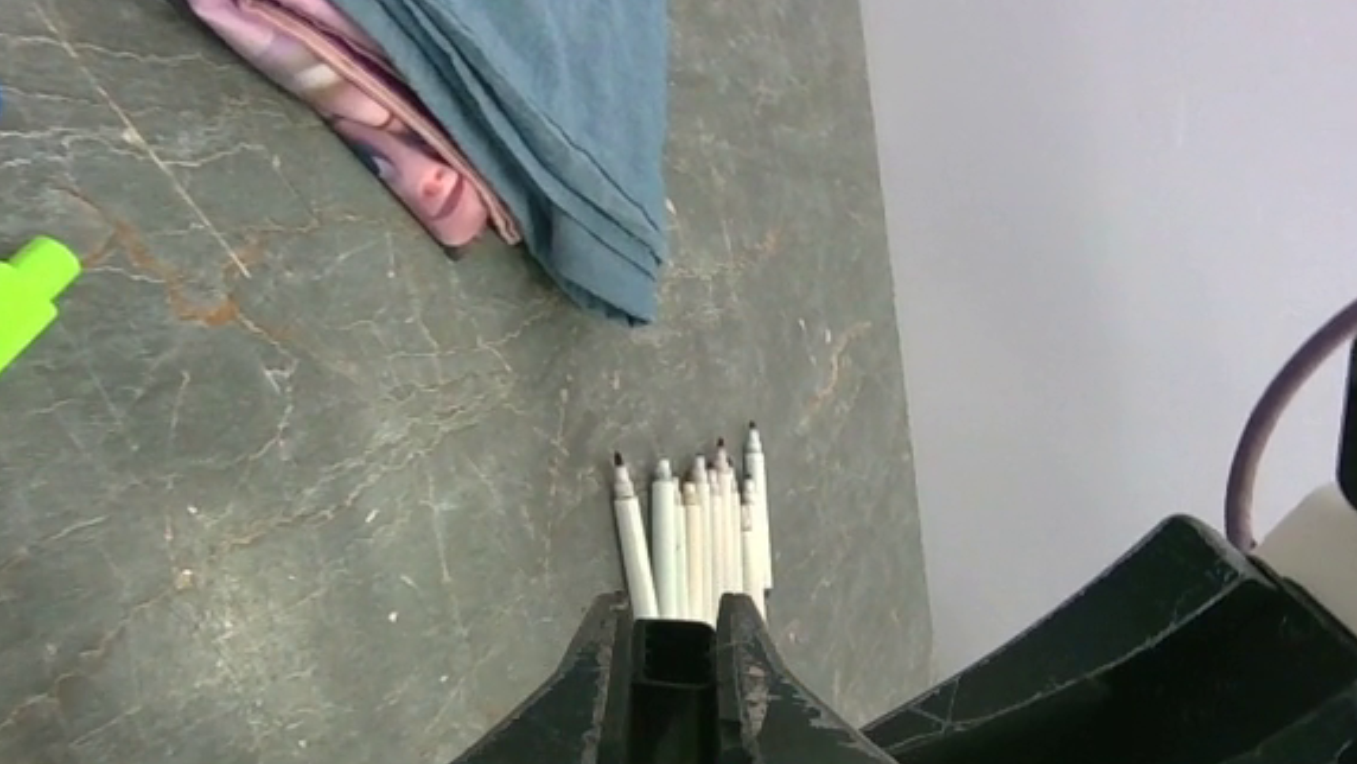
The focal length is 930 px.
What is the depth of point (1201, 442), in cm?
70.5
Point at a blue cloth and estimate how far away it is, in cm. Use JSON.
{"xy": [525, 39], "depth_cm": 25.4}
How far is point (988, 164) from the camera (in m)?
0.750
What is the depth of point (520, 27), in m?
0.252
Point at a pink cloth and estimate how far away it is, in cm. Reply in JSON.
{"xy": [257, 3], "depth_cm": 20.6}
